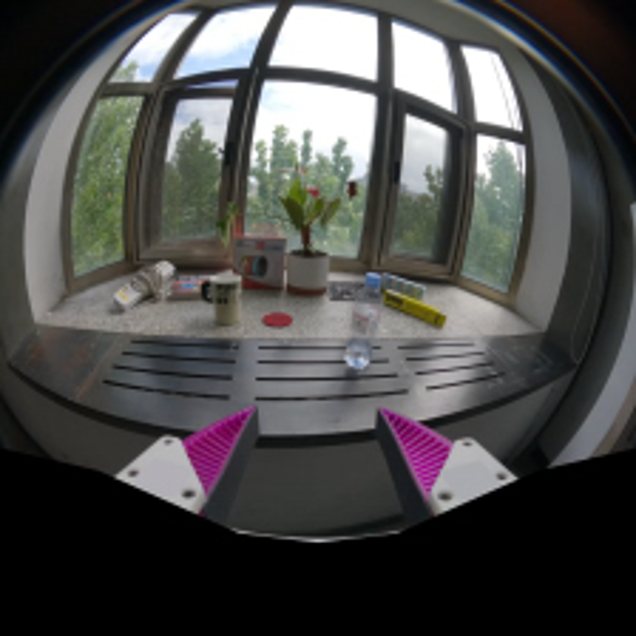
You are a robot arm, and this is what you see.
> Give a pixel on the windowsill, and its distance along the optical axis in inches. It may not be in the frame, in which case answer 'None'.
column 171, row 336, 23 inches
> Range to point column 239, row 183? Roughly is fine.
About 42 inches.
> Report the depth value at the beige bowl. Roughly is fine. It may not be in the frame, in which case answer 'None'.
None
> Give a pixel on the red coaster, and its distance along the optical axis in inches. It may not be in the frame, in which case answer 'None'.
column 279, row 322, 29 inches
